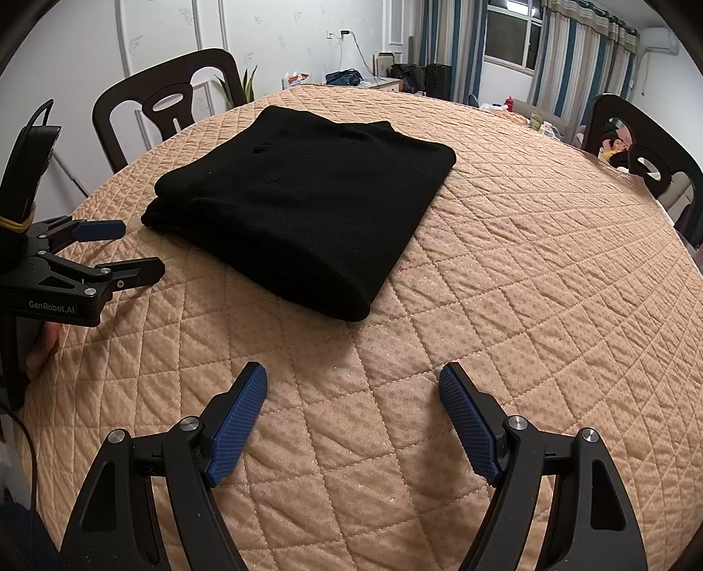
- In terms of distance from the camera, by what margin does the point at column 541, row 151 exceed the point at column 289, row 202, in centimetres? Answer in JSON.
- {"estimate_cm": 16.0}
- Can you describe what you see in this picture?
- A folded black cloth item lies on a bed-like surface with a tan quilted cover, with gripper jaws in the foreground and dark chairs, striped curtains and a window in the background.
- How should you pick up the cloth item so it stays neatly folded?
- Grip all its layers together and lift gently.
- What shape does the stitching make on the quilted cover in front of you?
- Diamonds
- Figure out whether the point at column 209, row 451 or the point at column 280, row 170 is nearer the camera. Answer in JSON.
- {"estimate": "point at column 209, row 451"}
- Roughly how far is the point at column 308, row 209 from the point at column 280, row 170 in the actual scene, in centimetres? Answer in JSON.
- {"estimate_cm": 6.2}
- camera-to-point at column 308, row 209 minus camera-to-point at column 225, row 519, in centimetres? Answer in JSON.
- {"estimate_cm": 7.2}
